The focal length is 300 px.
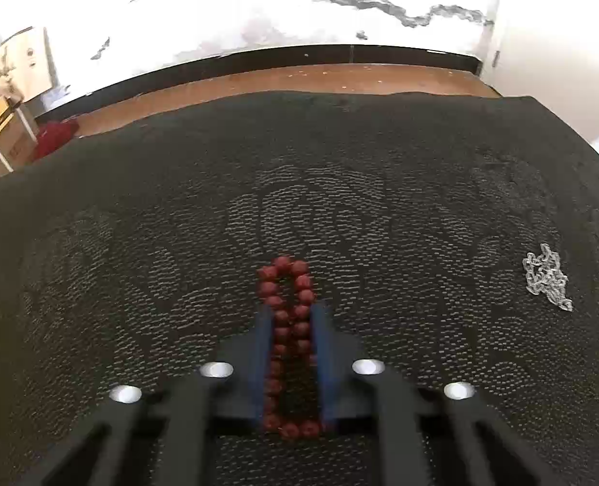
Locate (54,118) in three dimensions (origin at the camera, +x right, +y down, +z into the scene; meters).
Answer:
(-1.275, -0.654, 1.040)

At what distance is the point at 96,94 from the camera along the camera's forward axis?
3.434 ft

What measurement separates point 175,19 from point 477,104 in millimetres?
1252

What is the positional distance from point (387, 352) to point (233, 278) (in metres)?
0.08

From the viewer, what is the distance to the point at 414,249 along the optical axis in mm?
147

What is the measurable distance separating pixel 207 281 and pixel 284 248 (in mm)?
42

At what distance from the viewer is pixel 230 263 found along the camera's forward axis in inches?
5.62

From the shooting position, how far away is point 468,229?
154mm

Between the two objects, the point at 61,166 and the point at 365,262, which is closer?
the point at 365,262

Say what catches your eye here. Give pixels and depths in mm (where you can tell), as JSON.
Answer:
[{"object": "chain", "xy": [547, 282]}, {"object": "dark patterned mat", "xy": [382, 197], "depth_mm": 167}, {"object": "red bracelet", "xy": [290, 345]}]

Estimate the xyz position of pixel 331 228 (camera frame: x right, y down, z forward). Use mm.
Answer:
(17, -8, 154)

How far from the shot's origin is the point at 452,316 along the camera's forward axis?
0.13 metres

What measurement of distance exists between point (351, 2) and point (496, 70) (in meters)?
0.86

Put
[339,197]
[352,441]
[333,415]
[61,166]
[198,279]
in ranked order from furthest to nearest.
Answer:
[61,166] → [339,197] → [198,279] → [352,441] → [333,415]

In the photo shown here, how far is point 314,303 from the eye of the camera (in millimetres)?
128

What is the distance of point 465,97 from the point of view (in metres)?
0.25

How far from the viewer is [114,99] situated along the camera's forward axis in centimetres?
110.8

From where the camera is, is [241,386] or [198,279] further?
[198,279]
